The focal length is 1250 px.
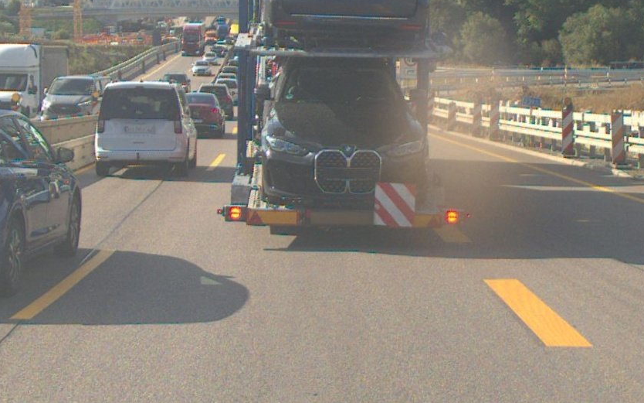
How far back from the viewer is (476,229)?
600 inches

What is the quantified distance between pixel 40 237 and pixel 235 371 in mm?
3823

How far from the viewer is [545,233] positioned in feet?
48.3

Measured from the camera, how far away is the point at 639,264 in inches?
469

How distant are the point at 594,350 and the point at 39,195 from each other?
4893 millimetres

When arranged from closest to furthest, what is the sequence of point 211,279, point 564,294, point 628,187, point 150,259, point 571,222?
point 564,294 < point 211,279 < point 150,259 < point 571,222 < point 628,187

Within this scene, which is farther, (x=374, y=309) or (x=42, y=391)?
(x=374, y=309)

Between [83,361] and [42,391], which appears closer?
[42,391]

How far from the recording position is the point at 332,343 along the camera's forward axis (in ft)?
26.5

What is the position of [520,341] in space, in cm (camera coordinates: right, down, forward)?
(128, 86, 818)

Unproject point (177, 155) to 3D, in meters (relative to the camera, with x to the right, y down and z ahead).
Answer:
(-2.77, -0.83, 23.91)

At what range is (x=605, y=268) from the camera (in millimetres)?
11760

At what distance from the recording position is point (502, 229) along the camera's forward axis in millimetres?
15205

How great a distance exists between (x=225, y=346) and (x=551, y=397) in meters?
2.23

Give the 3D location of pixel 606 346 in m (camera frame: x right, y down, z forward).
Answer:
(1.80, 0.87, 7.96)

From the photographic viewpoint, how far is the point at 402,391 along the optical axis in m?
6.76

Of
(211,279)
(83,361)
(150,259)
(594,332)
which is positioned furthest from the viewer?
(150,259)

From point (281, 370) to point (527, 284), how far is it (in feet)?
13.2

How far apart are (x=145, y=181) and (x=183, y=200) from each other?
4531mm

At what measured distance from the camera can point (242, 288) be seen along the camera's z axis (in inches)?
417

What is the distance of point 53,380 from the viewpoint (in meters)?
7.02

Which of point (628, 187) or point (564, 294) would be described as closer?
point (564, 294)

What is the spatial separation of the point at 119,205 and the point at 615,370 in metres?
12.1
